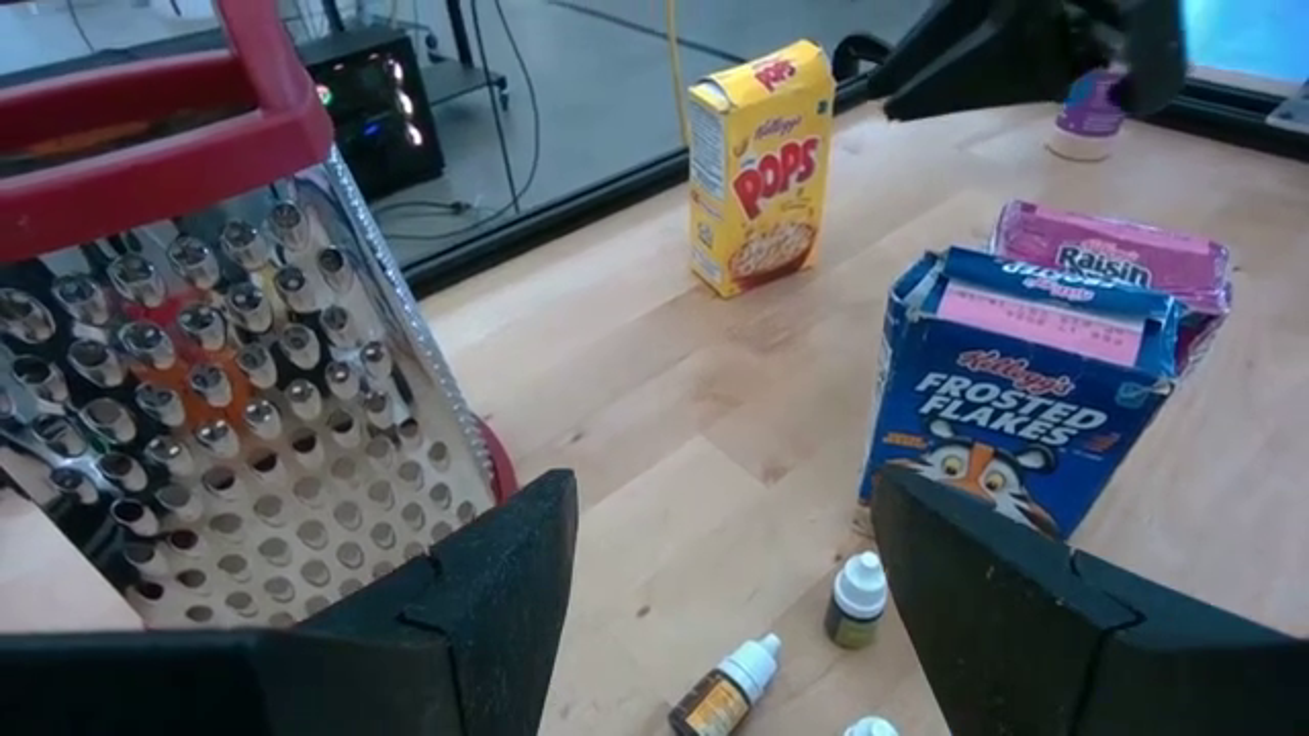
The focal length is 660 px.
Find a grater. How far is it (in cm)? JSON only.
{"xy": [242, 448], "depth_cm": 20.1}
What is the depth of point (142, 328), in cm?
16.9
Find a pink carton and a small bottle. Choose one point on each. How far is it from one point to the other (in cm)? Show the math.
Pink carton: at (1134, 254), depth ≈ 22.0 cm
Small bottle: at (855, 604), depth ≈ 22.9 cm
Difference across the image ≈ 15.0 cm
Depth difference = 22.9 - 22.0 = 0.9 cm
Total distance = sqrt(difference across the image^2 + depth difference^2) = sqrt(15.0^2 + 0.9^2) = 15.0 cm
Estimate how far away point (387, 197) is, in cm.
254.6
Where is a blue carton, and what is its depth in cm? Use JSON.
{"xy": [1029, 348], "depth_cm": 19.0}
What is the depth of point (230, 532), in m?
0.216
